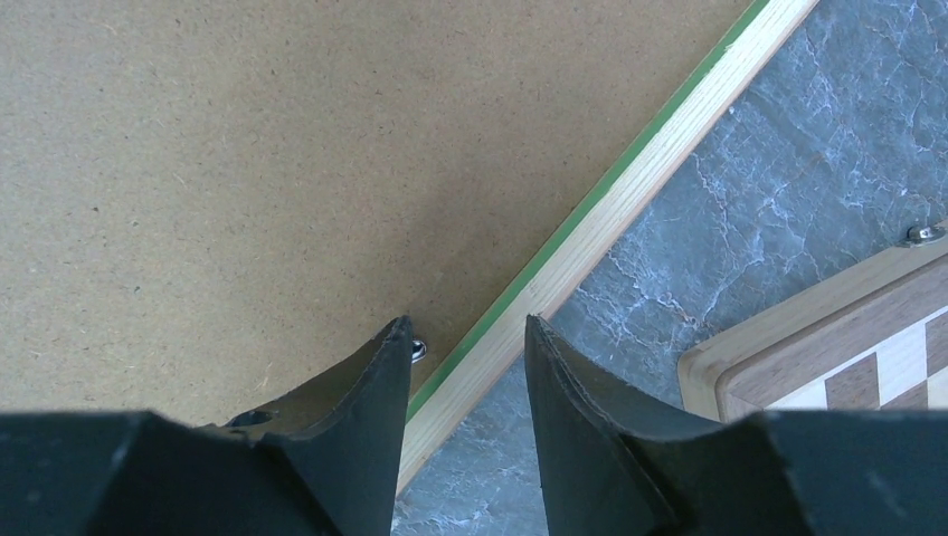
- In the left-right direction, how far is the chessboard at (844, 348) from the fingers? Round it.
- Best guess: 16 centimetres right.
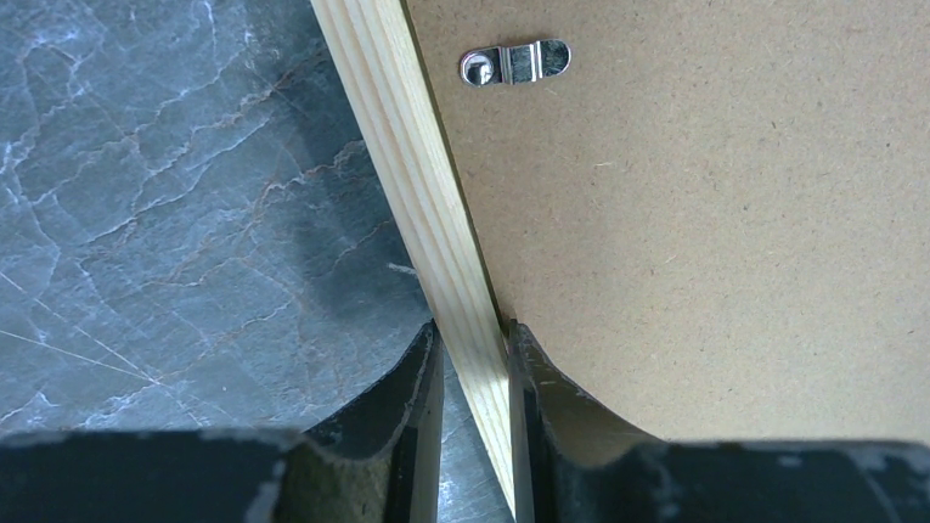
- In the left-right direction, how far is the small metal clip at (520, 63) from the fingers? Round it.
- Best guess: 1 centimetre right.
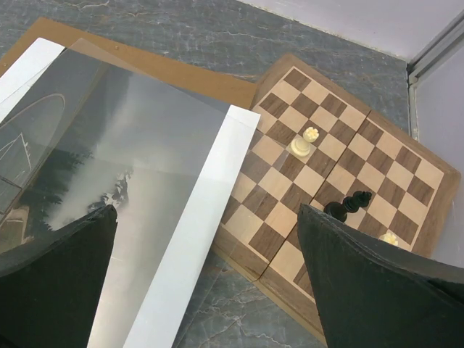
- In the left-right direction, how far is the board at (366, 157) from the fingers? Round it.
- Best guess: 20 centimetres right.
